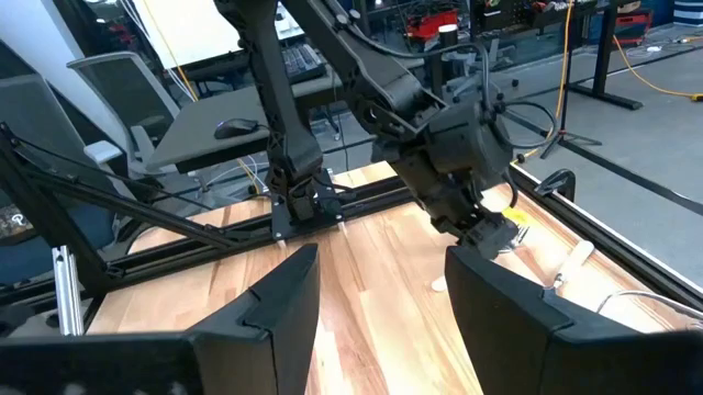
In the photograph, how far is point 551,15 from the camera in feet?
6.808

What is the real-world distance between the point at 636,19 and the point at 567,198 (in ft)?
13.636

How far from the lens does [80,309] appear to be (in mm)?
535

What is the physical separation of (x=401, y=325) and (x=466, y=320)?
36.1 cm

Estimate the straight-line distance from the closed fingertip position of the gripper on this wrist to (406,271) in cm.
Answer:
40.8

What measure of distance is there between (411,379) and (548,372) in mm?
350

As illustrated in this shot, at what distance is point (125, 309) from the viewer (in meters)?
0.550

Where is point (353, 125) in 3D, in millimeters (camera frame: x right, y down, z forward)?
(-50, -678, 3383)

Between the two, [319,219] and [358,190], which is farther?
[358,190]

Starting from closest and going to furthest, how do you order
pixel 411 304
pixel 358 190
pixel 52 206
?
pixel 411 304, pixel 52 206, pixel 358 190

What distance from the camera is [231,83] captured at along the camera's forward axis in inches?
131.05

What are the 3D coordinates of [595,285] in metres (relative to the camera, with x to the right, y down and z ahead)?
(0.283, 0.106, 0.419)

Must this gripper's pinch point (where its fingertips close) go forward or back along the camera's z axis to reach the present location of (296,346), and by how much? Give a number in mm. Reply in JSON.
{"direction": "back", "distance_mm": 36}

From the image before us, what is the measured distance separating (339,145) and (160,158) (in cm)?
217.0

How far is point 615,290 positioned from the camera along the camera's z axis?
409 mm

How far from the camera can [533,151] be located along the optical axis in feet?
7.674

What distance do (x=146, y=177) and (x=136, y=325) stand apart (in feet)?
6.418

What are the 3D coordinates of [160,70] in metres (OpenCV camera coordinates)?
(-1.559, -0.997, 2.784)

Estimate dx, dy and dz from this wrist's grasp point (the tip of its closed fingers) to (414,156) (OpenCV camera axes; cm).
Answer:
(5.1, -6.3, 28.1)

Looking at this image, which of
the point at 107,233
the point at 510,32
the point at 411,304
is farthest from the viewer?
the point at 510,32

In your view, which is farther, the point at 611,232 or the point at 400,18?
the point at 400,18

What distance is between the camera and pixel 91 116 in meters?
2.660

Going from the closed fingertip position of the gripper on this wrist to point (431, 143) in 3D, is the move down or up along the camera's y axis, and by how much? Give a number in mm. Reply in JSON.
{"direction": "up", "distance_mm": 75}

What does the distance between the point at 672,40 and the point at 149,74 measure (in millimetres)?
4675

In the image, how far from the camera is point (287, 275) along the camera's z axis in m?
0.080

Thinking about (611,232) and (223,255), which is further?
(223,255)

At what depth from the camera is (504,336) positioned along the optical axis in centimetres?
7.3
